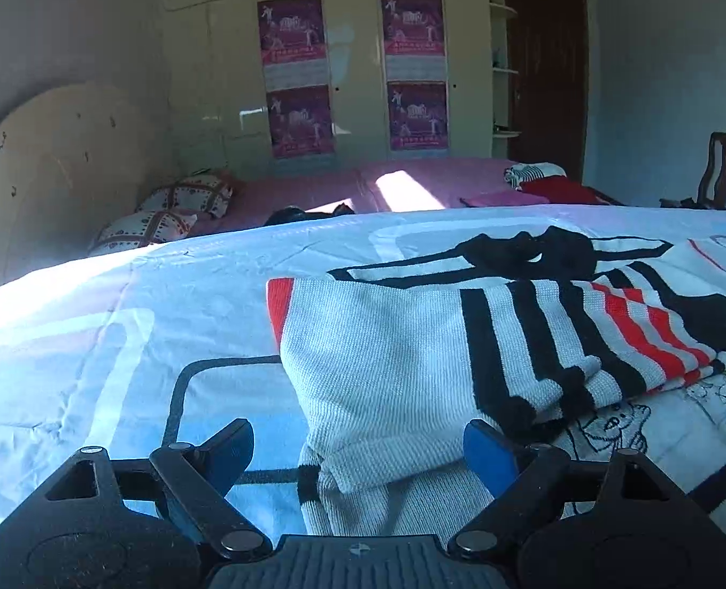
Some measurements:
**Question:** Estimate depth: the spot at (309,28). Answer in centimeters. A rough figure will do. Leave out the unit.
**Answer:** 204

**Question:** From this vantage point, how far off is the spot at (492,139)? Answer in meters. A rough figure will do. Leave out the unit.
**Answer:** 2.57

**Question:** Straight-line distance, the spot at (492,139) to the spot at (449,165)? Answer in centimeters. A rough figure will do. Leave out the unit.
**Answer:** 97

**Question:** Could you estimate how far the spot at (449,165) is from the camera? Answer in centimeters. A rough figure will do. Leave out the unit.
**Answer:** 187

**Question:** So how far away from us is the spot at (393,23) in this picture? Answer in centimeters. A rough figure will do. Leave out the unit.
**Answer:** 209

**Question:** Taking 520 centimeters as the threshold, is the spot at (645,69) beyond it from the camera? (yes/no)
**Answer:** No

